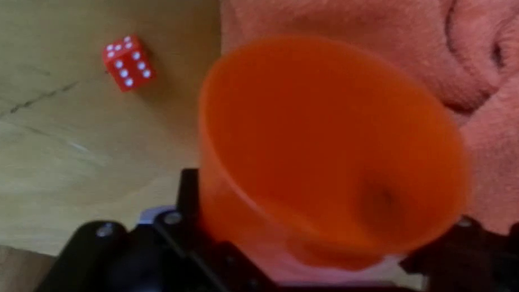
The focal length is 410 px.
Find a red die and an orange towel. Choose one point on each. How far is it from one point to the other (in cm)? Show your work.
Red die: at (126, 62), depth ≈ 15.0 cm
Orange towel: at (468, 7), depth ≈ 15.7 cm
Difference in the image plane ≈ 13.1 cm
Depth difference = 15.7 − 15.0 = 0.7 cm
Distance = √(difference in the image plane² + depth difference²) = √(13.1² + 0.7²) = 13.1 cm
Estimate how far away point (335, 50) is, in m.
0.14
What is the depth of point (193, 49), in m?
0.17
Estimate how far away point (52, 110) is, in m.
0.17
